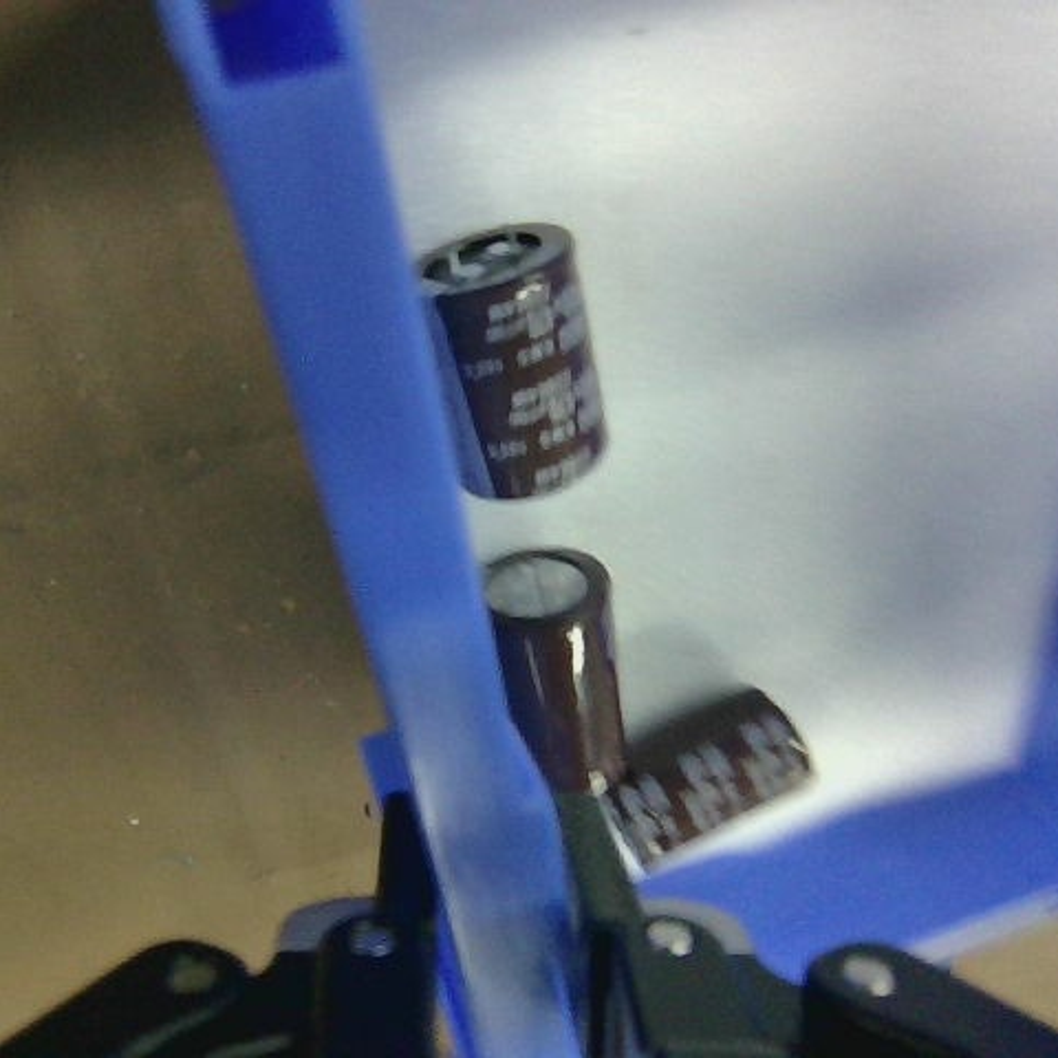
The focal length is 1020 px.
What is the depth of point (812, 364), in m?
0.250
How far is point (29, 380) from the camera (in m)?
0.229
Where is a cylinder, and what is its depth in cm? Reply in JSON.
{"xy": [505, 314], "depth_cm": 19.7}
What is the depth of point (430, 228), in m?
0.217
